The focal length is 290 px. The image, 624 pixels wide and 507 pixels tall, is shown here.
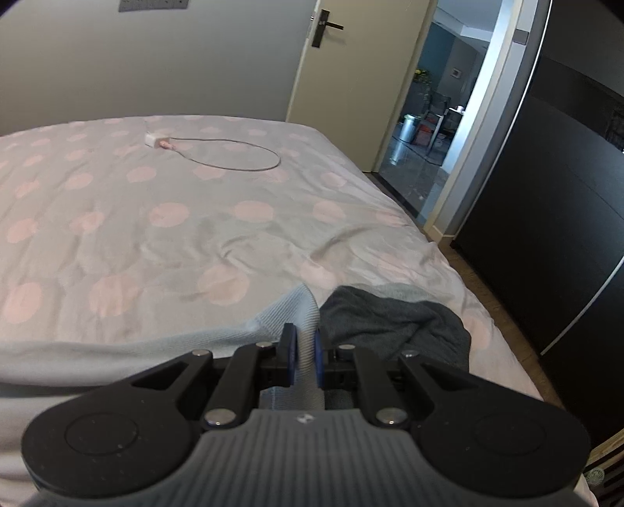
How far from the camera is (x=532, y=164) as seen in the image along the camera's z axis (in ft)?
3.36

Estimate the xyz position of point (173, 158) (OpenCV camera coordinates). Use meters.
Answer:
(-0.316, -0.243, 0.599)

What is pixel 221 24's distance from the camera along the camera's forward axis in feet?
3.83

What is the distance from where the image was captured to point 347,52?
143.1cm

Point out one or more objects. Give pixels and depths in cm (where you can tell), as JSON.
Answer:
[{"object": "dark wardrobe", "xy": [566, 215]}, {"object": "open doorway", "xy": [433, 117], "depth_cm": 329.7}, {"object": "dark grey garment", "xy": [394, 316], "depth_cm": 37.8}, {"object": "bed", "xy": [156, 234], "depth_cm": 40.0}]

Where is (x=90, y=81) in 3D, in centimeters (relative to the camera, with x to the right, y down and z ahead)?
(-125.9, -104.6, 107.0)

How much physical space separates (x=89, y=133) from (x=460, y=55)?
5436mm

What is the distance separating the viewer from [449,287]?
478mm

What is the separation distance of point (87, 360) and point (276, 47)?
1779mm

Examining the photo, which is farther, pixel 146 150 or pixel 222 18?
pixel 222 18

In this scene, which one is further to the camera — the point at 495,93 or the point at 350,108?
the point at 350,108

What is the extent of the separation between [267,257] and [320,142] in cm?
65.6

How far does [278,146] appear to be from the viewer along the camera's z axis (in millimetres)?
791

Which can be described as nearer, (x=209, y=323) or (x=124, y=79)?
(x=209, y=323)

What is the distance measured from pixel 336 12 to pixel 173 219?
1646mm

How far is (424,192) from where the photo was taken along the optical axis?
2769mm

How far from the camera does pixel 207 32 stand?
1.18 metres

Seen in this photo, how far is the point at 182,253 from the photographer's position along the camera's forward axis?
0.38m
